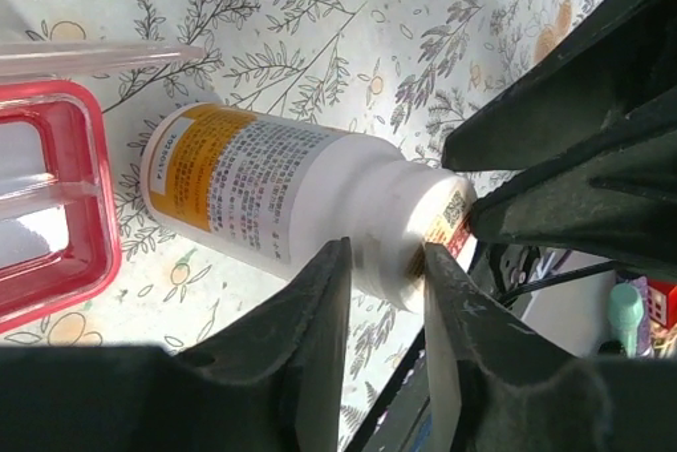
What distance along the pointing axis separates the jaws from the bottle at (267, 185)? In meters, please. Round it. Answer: Estimated 0.02 m.
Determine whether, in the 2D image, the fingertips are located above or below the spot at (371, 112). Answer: In the 2D image, the fingertips are below the spot at (371, 112).
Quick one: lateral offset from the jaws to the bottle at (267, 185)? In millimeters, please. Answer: 33 mm left to line up with the bottle at (267, 185).
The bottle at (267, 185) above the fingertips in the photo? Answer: Yes.
